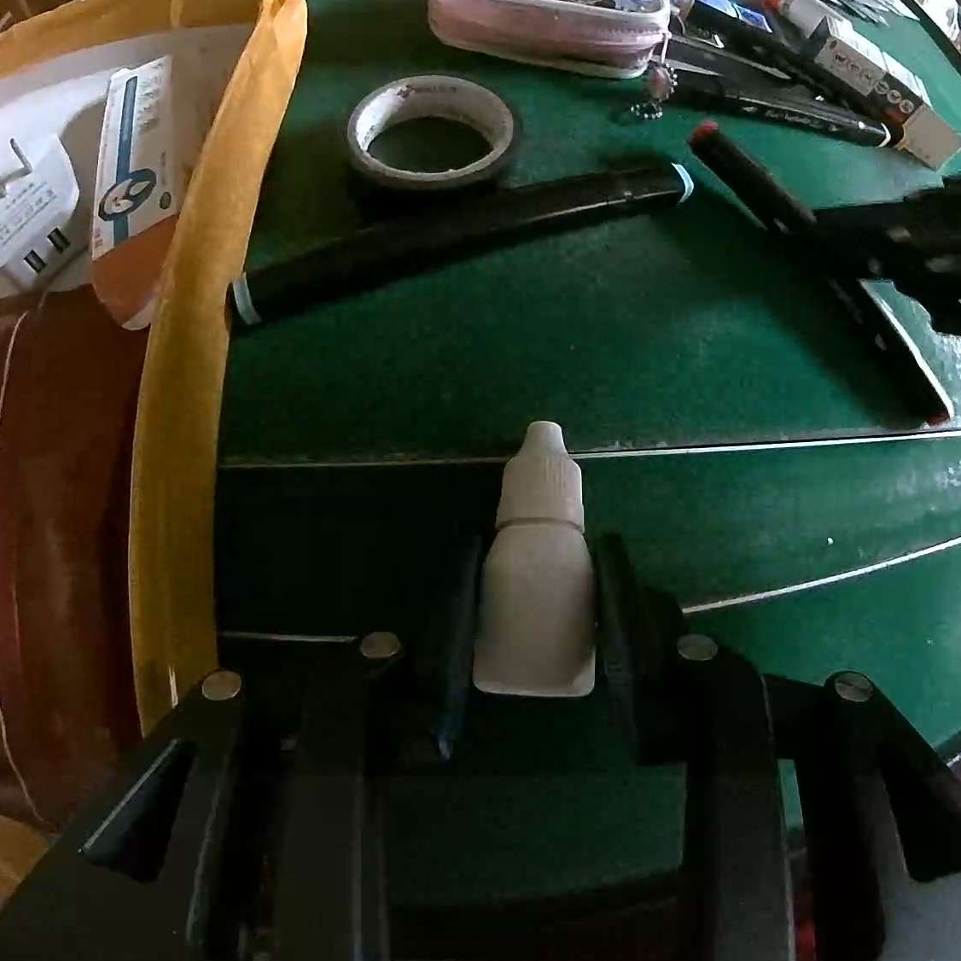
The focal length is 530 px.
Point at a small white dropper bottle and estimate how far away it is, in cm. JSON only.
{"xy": [538, 550], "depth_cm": 10.7}
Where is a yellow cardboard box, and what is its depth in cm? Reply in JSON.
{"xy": [198, 277], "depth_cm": 10.2}
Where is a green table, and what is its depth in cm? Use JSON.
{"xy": [626, 345], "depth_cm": 15.1}
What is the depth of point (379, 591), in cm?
12.2
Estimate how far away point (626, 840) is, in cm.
11.4
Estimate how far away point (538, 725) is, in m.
0.12
